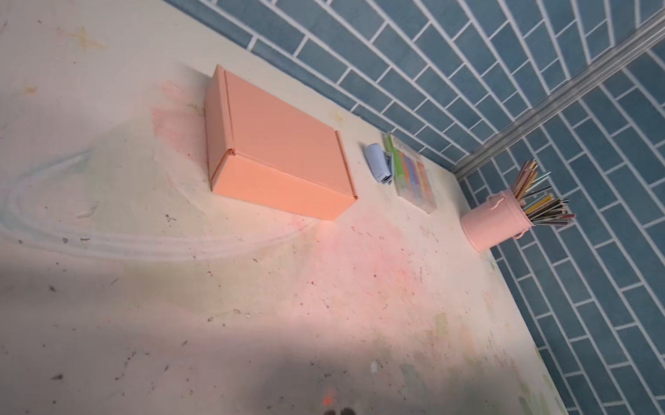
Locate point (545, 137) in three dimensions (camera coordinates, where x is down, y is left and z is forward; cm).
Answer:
(-15.5, -52.9, 75.7)

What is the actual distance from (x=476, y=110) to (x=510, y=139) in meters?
0.16

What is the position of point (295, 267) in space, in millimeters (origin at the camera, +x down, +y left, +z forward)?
(57, 36, 285)

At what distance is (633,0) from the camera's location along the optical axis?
0.60 m

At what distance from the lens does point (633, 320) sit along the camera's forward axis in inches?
22.11

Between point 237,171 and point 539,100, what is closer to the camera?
point 237,171

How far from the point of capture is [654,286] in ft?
1.82

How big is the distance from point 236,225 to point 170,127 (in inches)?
3.97

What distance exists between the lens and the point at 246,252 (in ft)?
0.85

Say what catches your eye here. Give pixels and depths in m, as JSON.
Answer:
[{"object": "orange folded box", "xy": [278, 155], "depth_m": 0.287}]

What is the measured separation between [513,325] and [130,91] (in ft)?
2.34

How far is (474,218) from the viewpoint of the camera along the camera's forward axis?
65.8cm

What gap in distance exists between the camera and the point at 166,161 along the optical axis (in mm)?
257

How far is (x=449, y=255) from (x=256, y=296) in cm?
41.8

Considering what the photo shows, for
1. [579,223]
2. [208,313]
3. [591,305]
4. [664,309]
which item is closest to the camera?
[208,313]

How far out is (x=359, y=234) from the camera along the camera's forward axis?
388 mm

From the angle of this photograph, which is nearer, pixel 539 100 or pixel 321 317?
pixel 321 317

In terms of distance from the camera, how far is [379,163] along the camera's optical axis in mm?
493
